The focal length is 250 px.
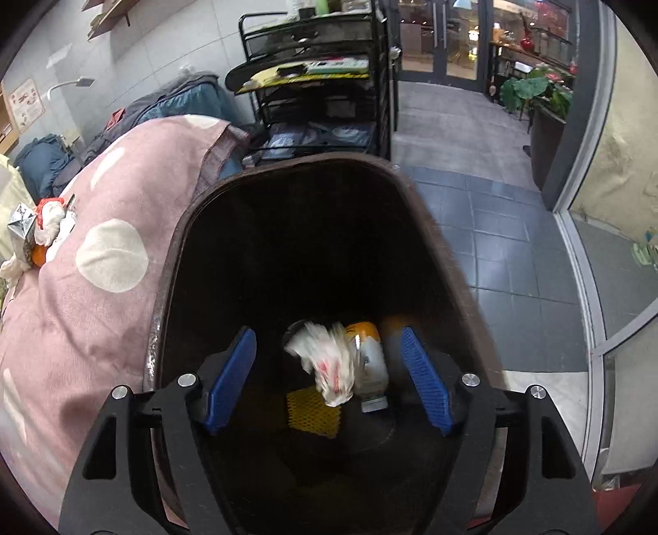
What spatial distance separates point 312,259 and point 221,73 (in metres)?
1.27

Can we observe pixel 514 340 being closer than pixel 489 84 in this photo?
Yes

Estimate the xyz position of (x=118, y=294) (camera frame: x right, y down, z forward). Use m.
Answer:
(-0.153, 0.020, 0.135)

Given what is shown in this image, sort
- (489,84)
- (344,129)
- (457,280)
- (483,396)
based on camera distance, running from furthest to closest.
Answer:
(489,84) > (344,129) > (457,280) > (483,396)

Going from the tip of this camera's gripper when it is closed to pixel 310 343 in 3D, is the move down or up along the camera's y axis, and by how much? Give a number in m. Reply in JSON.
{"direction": "down", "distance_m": 0.072}

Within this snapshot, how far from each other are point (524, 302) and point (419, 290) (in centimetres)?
88.7

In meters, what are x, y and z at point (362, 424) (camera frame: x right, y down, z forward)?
(0.050, 0.245, 0.338)

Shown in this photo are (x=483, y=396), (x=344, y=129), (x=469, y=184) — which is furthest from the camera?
(x=469, y=184)

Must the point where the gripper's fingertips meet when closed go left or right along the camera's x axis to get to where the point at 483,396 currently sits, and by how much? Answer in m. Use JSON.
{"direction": "right", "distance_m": 0.046}

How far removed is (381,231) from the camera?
0.26m

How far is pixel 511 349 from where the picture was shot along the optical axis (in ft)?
2.21

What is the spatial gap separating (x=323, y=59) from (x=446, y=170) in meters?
1.24

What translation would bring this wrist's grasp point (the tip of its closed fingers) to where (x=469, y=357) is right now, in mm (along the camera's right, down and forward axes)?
(77, 14, -9)

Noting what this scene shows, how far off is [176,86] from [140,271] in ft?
3.58

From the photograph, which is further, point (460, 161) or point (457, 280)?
point (460, 161)

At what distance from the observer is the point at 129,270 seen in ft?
0.50

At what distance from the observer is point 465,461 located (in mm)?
39

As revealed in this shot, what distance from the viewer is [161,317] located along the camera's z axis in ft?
0.48

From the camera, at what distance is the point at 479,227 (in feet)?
3.32

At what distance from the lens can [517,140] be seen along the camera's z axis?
171.8cm

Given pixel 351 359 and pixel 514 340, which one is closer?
pixel 351 359

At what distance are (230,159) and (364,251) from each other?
0.28m

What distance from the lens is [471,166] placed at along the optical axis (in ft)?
4.76

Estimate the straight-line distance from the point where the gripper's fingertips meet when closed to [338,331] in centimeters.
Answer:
27.1

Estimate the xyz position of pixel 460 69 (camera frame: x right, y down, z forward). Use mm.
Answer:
(1943, -2946, 2539)

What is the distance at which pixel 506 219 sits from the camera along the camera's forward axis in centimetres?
102.2

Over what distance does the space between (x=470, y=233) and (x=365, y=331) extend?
874 millimetres
